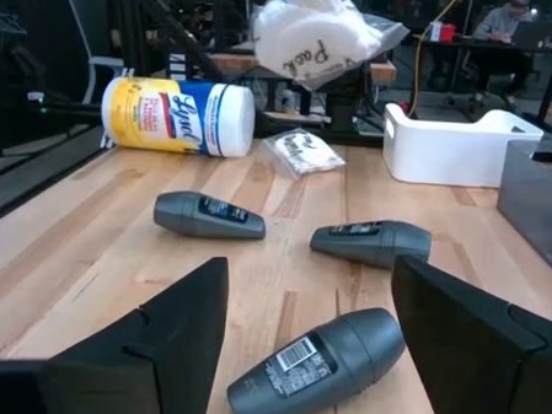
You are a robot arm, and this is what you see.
1. Camera-to-spot at <480, 300> range?
A. 162 millimetres
B. 342 millimetres
C. 77 millimetres
C
2. Let me know the depth of the spot at <197, 71>.
A. 1138 millimetres
B. 1848 millimetres
C. 701 millimetres
C
3. From the camera's point of view, which is nearer: the spot at <59, 50> or the spot at <508, 386>?
A. the spot at <508, 386>
B. the spot at <59, 50>
A
4. The spot at <539, 19> farther than the spot at <530, 334> by?
A. 1925 millimetres
B. 3398 millimetres
B
5. Give me the depth of the spot at <42, 294>.
A. 213 millimetres
B. 326 millimetres
B
6. Based on this photo, what's the distance between the spot at <42, 294> and the spot at <480, 300>?
A. 343 millimetres
B. 487 millimetres
A
